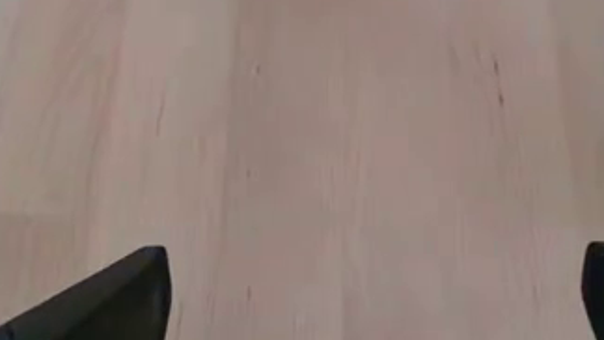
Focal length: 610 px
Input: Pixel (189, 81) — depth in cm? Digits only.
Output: 25.5
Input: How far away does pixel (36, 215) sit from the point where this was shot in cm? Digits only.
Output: 23.1
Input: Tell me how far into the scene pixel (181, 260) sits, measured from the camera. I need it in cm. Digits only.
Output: 22.7
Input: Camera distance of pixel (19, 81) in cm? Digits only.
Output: 25.2
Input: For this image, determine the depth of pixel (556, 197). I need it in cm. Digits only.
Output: 24.1
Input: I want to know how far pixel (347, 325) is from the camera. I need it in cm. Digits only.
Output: 22.0
